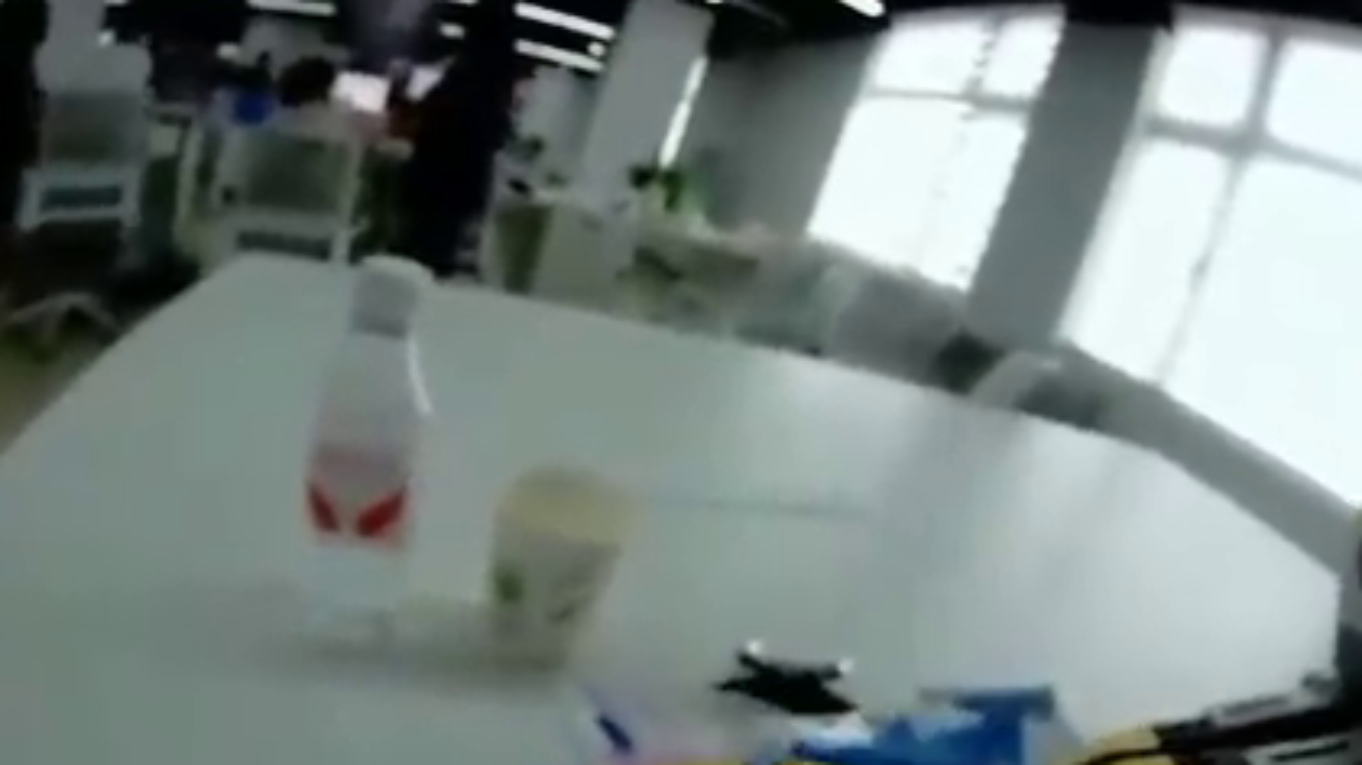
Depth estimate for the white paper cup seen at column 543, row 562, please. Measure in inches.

~11.5 inches

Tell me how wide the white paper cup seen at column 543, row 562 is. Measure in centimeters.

~5.7 centimeters

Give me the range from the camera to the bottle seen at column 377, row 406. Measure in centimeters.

~24.5 centimeters

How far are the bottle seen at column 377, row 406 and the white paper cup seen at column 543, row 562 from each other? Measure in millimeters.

~99 millimeters

